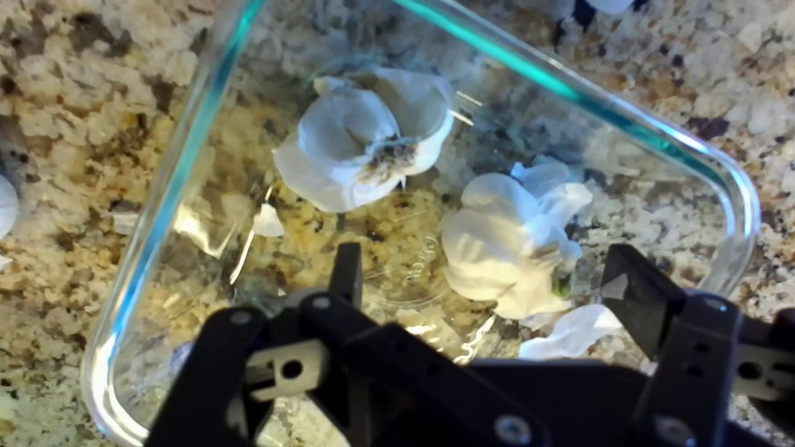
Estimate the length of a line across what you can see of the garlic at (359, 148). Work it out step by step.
Real size ≈ 5.7 cm
Endpoints: (324, 211), (403, 71)
Size in the image = √((403 - 324)² + (211 - 71)²) = 161 px
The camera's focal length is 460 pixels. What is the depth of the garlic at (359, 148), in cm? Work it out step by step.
Distance from the camera = focal length × real size / size in the image = 460 × 5.7 / 161 = 16.3 cm
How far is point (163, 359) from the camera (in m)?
0.21
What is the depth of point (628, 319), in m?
0.14
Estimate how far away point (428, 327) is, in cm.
20.6
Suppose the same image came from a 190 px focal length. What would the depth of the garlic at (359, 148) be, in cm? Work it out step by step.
Distance from the camera = focal length × real size / size in the image = 190 × 5.7 / 161 = 6.7 cm
